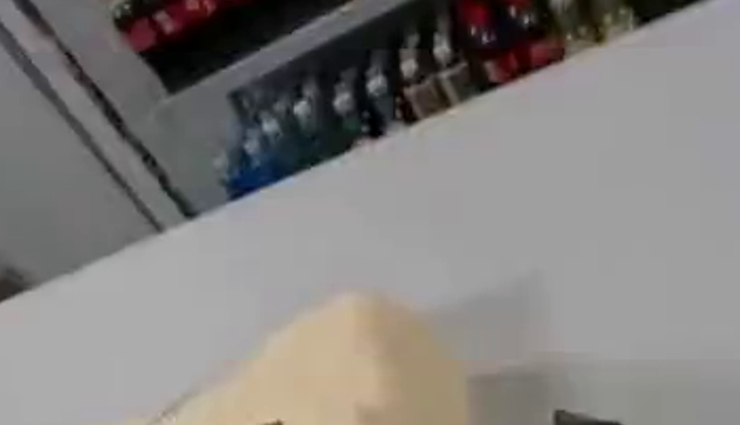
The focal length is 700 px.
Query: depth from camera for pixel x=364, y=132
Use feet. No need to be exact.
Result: About 5 feet
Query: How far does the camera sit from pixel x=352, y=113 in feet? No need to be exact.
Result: About 4 feet
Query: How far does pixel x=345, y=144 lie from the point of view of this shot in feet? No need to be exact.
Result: About 5 feet
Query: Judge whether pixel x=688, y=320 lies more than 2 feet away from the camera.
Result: No
